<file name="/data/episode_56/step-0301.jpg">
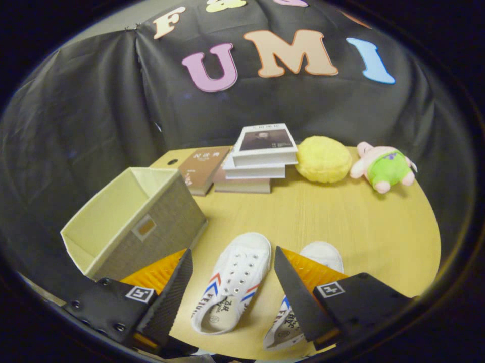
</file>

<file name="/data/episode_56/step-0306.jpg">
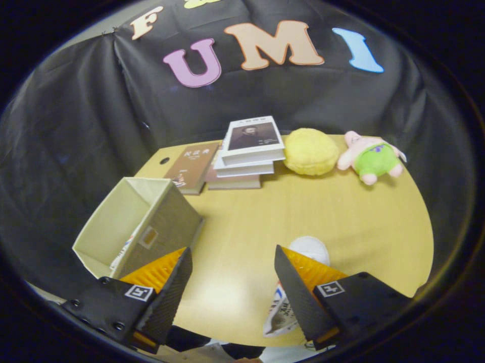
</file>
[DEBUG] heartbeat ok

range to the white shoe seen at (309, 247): 9.9 inches
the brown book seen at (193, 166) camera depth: 21.3 inches
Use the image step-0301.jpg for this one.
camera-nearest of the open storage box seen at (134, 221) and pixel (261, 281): the open storage box seen at (134, 221)
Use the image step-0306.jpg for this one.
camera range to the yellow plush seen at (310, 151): 15.1 inches
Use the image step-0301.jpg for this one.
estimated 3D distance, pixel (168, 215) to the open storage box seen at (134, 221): 2.8 inches
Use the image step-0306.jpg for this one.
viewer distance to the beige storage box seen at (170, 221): 10.9 inches
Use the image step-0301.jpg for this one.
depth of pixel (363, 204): 11.7 inches
